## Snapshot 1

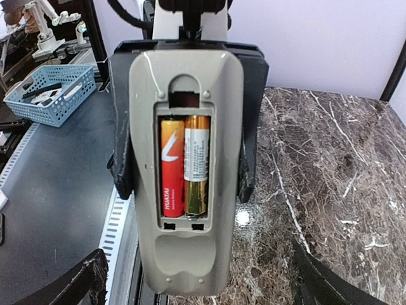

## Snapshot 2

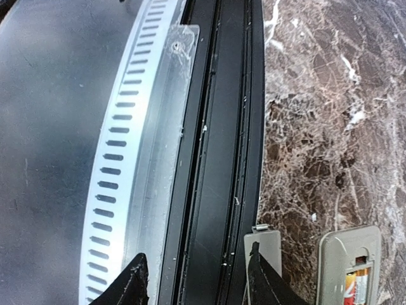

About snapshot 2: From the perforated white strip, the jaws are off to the right as seen in the photo.
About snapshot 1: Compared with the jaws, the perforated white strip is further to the left in the image.
